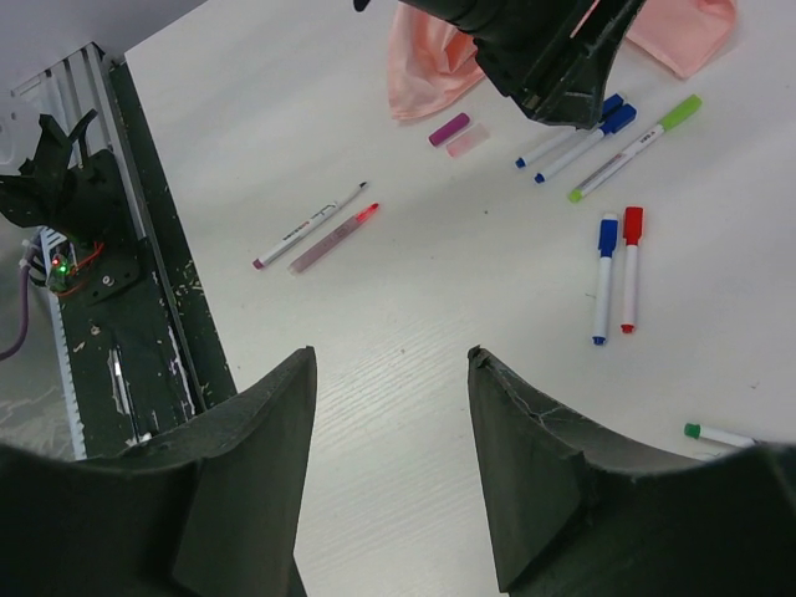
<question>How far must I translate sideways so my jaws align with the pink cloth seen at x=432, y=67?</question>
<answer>About 1.5 inches to the right, I think.</answer>
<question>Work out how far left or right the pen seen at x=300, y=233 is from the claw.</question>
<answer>Best guess: 3.6 inches to the left.</answer>
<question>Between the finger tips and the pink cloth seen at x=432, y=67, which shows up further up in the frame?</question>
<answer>In the frame, the pink cloth seen at x=432, y=67 appears further up.</answer>
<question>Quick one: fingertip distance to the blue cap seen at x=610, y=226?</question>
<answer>The gap is 12.2 inches.</answer>
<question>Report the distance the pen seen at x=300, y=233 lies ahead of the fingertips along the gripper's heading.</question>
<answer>Approximately 10.5 inches.</answer>
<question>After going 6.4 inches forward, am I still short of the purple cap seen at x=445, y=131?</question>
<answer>Yes.</answer>
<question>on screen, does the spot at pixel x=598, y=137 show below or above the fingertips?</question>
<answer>In the photo, the spot at pixel x=598, y=137 is above the fingertips.</answer>
